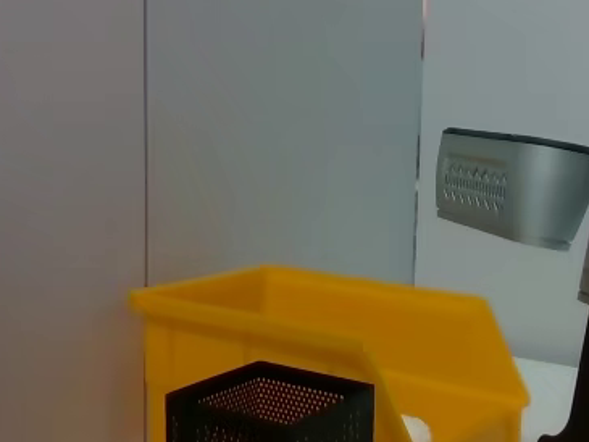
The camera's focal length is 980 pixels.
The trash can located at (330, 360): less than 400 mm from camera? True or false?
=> false
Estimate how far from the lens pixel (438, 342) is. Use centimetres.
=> The depth is 63.9 cm.
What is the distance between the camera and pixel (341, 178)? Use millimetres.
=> Looks like 865 mm.
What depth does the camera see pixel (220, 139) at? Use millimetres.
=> It's 714 mm away.
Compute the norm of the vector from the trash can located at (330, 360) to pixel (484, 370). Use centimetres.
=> Just about 13.3 cm.
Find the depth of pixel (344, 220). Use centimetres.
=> It's roughly 87.8 cm from the lens.
